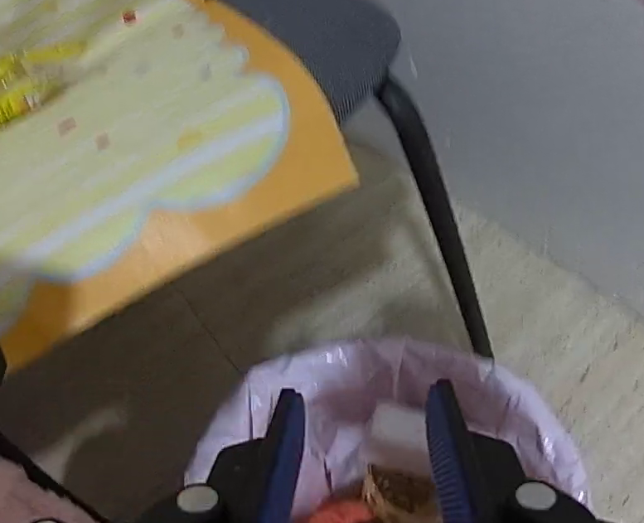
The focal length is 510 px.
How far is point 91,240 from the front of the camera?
0.246 metres

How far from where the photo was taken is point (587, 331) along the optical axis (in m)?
0.623

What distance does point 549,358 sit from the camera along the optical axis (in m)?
0.616

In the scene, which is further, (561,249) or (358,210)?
(358,210)

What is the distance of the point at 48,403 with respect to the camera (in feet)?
2.594

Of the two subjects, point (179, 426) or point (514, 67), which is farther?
point (179, 426)

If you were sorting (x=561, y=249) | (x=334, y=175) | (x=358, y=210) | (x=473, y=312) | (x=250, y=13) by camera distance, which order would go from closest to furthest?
(x=334, y=175), (x=250, y=13), (x=473, y=312), (x=561, y=249), (x=358, y=210)

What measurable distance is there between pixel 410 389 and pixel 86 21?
1.707 feet

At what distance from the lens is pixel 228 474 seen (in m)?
0.085

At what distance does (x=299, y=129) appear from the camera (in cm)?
26.2

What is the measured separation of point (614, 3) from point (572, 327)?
42.9 centimetres

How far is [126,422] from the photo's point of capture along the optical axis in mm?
723

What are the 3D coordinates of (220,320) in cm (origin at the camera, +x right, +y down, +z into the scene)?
(-16.3, 9.3, 80.7)

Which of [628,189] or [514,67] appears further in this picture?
[514,67]

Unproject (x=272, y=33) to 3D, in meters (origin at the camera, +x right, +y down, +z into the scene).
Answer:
(-0.035, -0.154, 0.321)

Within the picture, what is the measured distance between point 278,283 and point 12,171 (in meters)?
0.537

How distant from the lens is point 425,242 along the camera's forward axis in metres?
0.801

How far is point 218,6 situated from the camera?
0.434 metres

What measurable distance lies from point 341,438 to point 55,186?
28.8 cm

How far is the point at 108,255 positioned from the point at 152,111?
0.106m

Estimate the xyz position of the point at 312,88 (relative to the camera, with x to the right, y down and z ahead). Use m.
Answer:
(-0.006, -0.094, 0.268)

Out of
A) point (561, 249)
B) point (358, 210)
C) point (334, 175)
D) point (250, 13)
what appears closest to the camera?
point (334, 175)

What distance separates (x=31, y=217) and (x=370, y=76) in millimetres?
213
